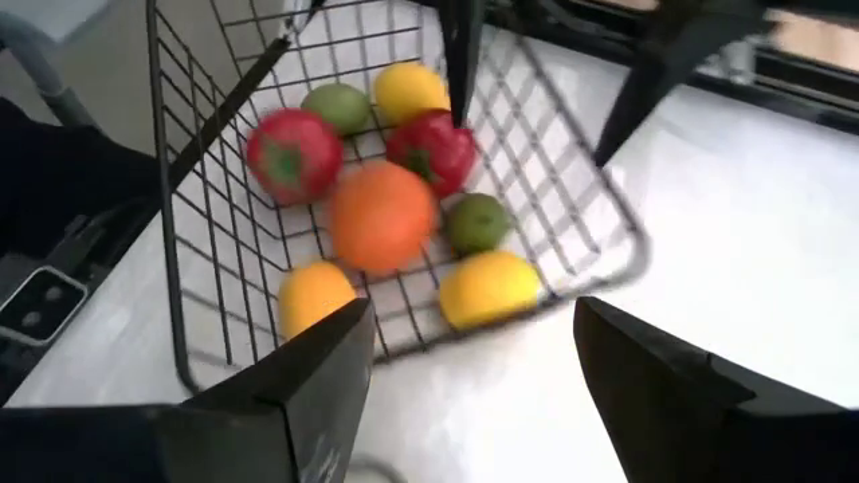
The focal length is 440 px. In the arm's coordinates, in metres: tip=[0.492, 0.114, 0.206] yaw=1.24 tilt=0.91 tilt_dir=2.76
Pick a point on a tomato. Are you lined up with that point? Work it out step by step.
Tomato: pixel (293, 142)
Going straight down, the gripper lands at: (430, 434)
Offset right in the image ≈ -0.104 m
Offset up in the image ≈ 0.183 m
Image right, in the arm's axes = (cos(yaw), sin(yaw)) = (cos(1.24), sin(1.24)) = (0.325, 0.946)
Image up, in the arm's axes = (-sin(yaw), cos(yaw)) = (-0.946, 0.325)
Move = offset right × image right + offset up × image up = -0.104 × (0.325, 0.946) + 0.183 × (-0.946, 0.325) = (-0.207, -0.039) m
Target = tip + move = (0.492, 0.114) + (-0.207, -0.039) = (0.285, 0.075) m
Distance to move = √((-0.207)² + (-0.039)²) = 0.211 m
Lined up (within 0.02 m)? 0.211 ≥ 0.02, so no
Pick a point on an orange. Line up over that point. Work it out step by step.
Orange: pixel (383, 201)
Going straight down, the gripper lands at: (430, 434)
Offset right in the image ≈ -0.035 m
Offset up in the image ≈ 0.127 m
Image right, in the arm's axes = (cos(yaw), sin(yaw)) = (cos(1.24), sin(1.24)) = (0.325, 0.946)
Image up, in the arm's axes = (-sin(yaw), cos(yaw)) = (-0.946, 0.325)
Move = offset right × image right + offset up × image up = -0.035 × (0.325, 0.946) + 0.127 × (-0.946, 0.325) = (-0.132, 0.008) m
Target = tip + move = (0.492, 0.114) + (-0.132, 0.008) = (0.360, 0.122) m
Distance to move = √((-0.132)² + 0.008²) = 0.132 m
Lined up before the move (within 0.02 m)? 0.132 ≥ 0.02, so no
